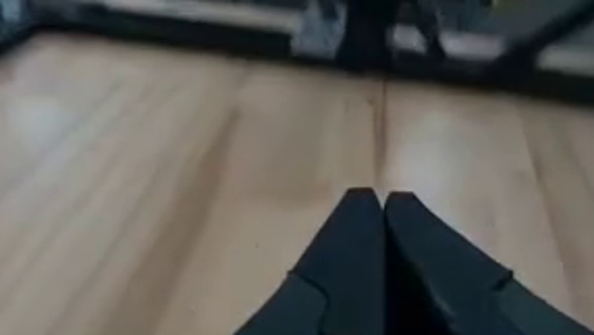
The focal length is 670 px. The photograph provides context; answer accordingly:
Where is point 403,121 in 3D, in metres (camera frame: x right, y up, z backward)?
(0.104, 0.045, -0.646)

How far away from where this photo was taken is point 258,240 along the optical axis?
465 millimetres

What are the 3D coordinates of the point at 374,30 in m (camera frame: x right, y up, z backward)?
(0.084, 0.147, -0.708)

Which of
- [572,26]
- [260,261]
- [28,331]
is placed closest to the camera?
[28,331]

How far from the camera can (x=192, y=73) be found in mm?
707

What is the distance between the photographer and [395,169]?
0.56 m

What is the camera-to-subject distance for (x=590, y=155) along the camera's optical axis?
0.62 meters

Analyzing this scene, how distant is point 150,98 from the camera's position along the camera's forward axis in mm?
642

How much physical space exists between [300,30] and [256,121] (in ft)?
0.72

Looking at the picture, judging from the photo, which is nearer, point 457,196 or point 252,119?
point 457,196

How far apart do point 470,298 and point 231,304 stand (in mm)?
347

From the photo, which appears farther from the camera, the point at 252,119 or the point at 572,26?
the point at 572,26

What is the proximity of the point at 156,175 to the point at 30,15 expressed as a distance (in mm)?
357

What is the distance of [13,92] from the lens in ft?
2.07

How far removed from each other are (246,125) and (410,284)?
1.742 feet

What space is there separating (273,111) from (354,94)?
9.9 centimetres

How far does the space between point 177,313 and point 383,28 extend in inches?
16.37

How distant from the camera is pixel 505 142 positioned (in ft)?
2.04

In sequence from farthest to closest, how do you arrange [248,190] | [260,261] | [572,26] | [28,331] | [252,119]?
[572,26], [252,119], [248,190], [260,261], [28,331]

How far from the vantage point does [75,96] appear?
633mm

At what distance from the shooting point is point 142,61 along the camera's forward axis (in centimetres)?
72.5

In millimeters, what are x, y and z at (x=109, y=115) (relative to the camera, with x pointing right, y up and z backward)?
(-167, 47, -608)

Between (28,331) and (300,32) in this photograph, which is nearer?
(28,331)
